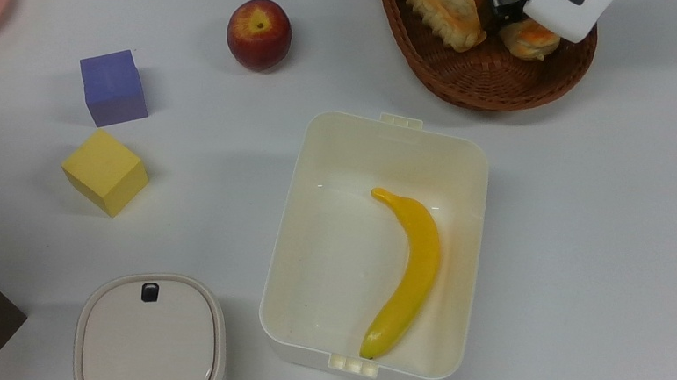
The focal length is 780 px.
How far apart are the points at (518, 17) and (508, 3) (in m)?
0.04
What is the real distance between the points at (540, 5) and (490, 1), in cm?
11.5
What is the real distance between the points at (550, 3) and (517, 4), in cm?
11.1
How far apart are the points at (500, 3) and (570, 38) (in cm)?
11.7
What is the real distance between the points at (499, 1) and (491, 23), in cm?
3.9
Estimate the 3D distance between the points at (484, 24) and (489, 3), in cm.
3.7
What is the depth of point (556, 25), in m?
0.75
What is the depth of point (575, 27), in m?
0.75
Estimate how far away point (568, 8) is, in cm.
74.8
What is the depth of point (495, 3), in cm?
85.5
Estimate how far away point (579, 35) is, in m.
0.75
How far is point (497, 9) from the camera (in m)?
0.85
